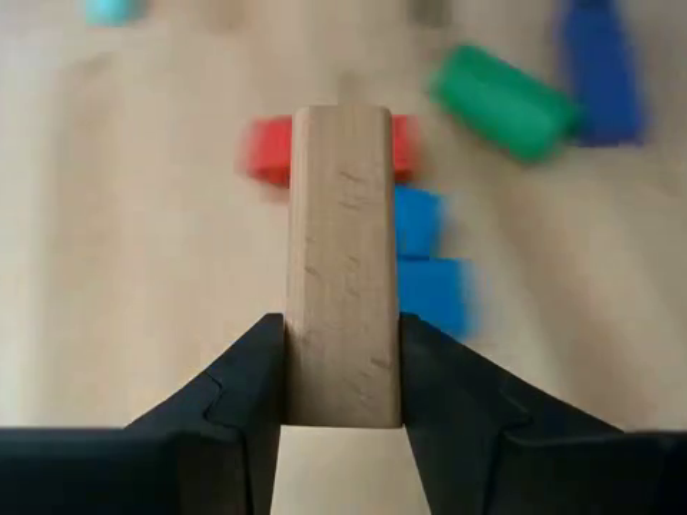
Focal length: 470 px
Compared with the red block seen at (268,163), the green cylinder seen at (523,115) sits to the right in the photo.
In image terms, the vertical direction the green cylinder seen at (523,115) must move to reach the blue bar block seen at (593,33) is up.
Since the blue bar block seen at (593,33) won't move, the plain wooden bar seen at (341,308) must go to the right in the image to meet it.
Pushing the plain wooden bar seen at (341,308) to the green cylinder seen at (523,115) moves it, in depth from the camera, farther
